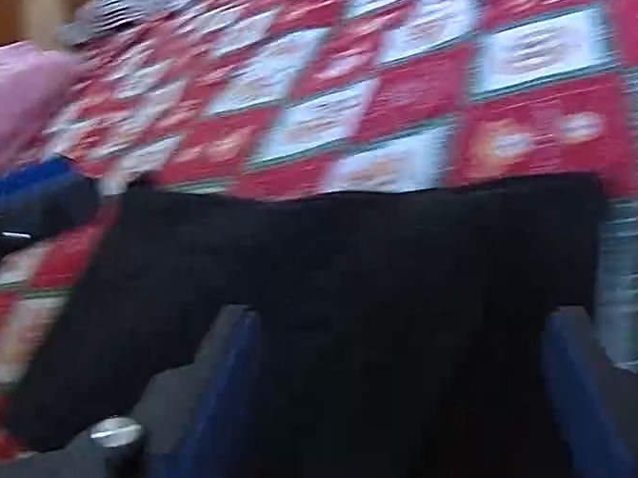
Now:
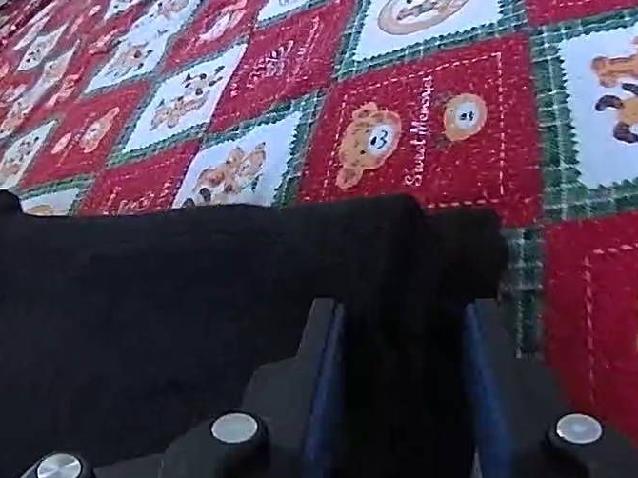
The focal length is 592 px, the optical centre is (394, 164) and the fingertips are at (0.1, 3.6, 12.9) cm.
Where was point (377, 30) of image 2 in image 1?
[497, 70]
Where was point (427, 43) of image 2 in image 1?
[541, 79]
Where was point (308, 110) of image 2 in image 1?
[447, 127]
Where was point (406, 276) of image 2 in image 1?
[579, 227]
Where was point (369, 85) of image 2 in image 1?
[498, 108]
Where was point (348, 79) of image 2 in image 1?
[477, 104]
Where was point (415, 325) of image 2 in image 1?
[581, 261]
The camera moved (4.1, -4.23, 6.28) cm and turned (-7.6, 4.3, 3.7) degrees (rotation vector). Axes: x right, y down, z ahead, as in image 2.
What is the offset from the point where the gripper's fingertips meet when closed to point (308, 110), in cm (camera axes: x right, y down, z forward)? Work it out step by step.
Same point in image 1: (447, 127)
Lens distortion: small
Corrected for the turn = (447, 127) rotated by (7.6, -4.3, -3.7) degrees = (398, 45)
Parallax in x = 398 - 308 = 90 px
Pixels from centre = 398 - 394 = 4 px
Depth = (focal length × move right - pixels from centre × move ahead) / parallax = (592 × 4.1 - 4 × 6.28) / 90 = (2427.2 - 25.12) / 90 = 2402.08 / 90 = 26.7 cm
Right of the camera = (x - centre x) × depth / focal length = (308 - 394) × 26.7 / 592 = -3.9 cm
Down from the camera = (y - centre y) × depth / focal length = (110 - 164) × 26.7 / 592 = -2.4 cm
Offset = (right, down, depth) - fingertips = (-3.9, -2.4, 26.7) - (0.1, 3.6, 12.9) = (-4.0, -6.0, 13.8) cm
Would closing now pinch that exact spot? no
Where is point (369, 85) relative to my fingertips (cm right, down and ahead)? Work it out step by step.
Same point in image 1: (498, 108)
Lens distortion: small
Corrected for the turn = (498, 108) rotated by (7.6, -4.3, -3.7) degrees = (448, 23)
Parallax in x = 448 - 369 = 79 px
Pixels from centre = 448 - 394 = 54 px
Depth = (focal length × move right - pixels from centre × move ahead) / parallax = (592 × 4.1 - 54 × 6.28) / 79 = (2427.2 - 339.12) / 79 = 2088.08 / 79 = 26.4 cm
Right of the camera = (x - centre x) × depth / focal length = (369 - 394) × 26.4 / 592 = -1.1 cm
Down from the camera = (y - centre y) × depth / focal length = (85 - 164) × 26.4 / 592 = -3.5 cm
Offset = (right, down, depth) - fingertips = (-1.1, -3.5, 26.4) - (0.1, 3.6, 12.9) = (-1.2, -7.1, 13.5) cm
Would closing now pinch that exact spot? no
